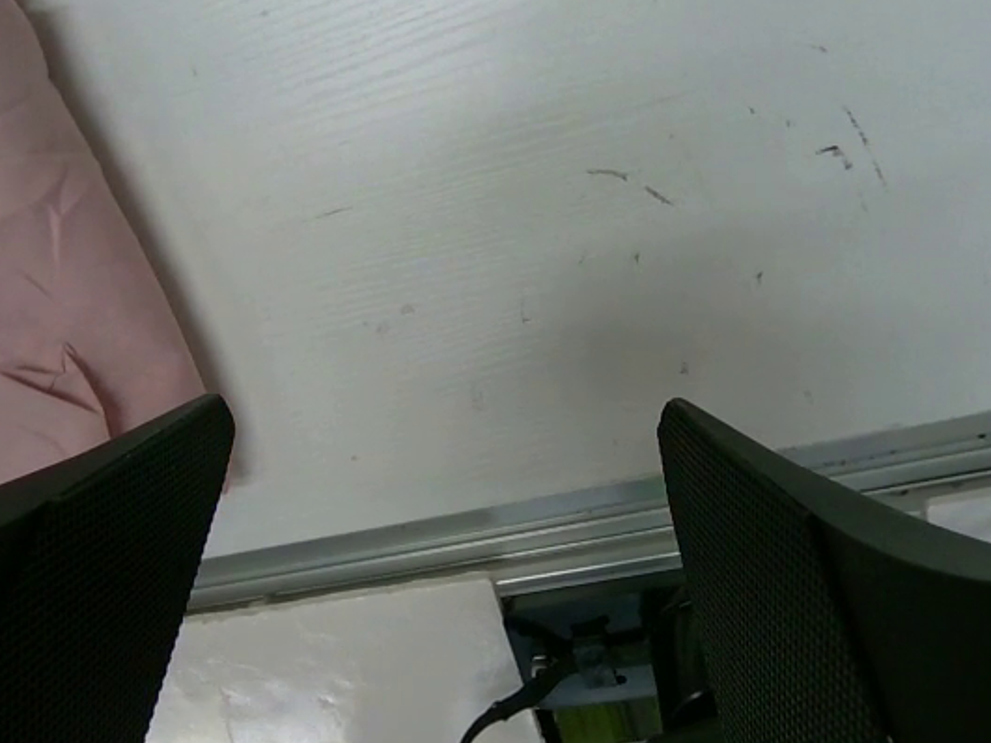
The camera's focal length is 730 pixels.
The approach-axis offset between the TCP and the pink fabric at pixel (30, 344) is 10.3 cm.
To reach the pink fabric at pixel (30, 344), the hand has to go left.
